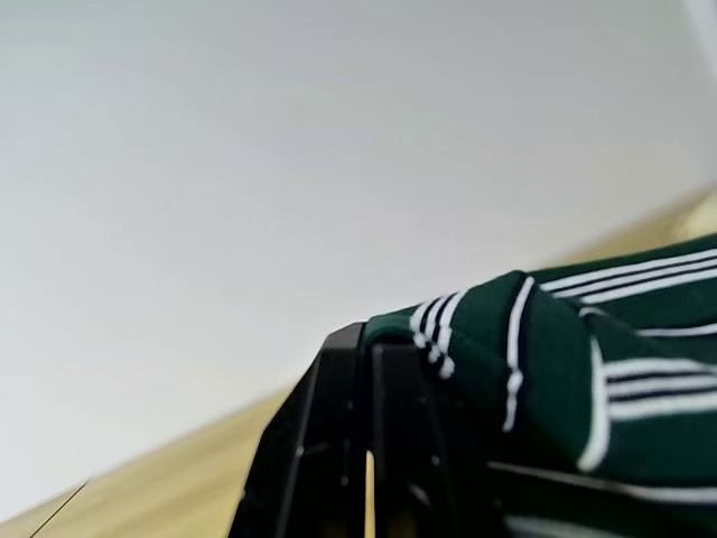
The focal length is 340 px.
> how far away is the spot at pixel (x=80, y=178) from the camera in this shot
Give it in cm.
Depth: 46.0 centimeters.
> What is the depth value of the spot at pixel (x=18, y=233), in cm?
The depth is 45.7 centimeters.
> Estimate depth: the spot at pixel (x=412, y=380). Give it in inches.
It's 2.7 inches away.
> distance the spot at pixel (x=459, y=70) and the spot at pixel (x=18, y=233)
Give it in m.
Best guess: 0.660 meters.
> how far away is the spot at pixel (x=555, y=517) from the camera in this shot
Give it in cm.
Depth: 7.8 centimeters.
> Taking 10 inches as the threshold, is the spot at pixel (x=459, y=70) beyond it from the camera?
Yes
